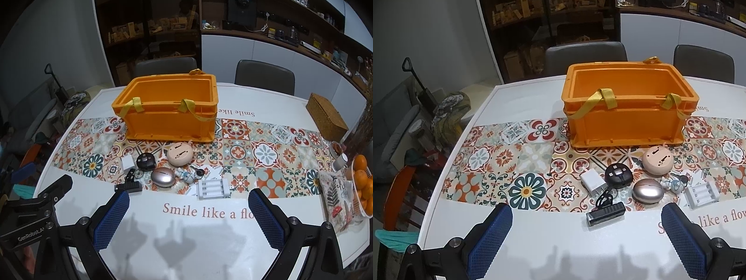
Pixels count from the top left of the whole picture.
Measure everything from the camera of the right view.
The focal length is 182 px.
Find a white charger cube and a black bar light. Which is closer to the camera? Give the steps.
White charger cube: pixel (593, 183), depth ≈ 35.8 cm
Black bar light: pixel (605, 214), depth ≈ 30.8 cm
Comparison: 30.8 < 35.8
Closer to the camera: black bar light
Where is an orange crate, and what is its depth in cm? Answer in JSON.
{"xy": [627, 117], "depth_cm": 37.0}
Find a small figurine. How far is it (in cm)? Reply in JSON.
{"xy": [672, 184], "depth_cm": 33.5}
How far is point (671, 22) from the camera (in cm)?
79.7
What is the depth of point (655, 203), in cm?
33.7
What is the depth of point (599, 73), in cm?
46.2
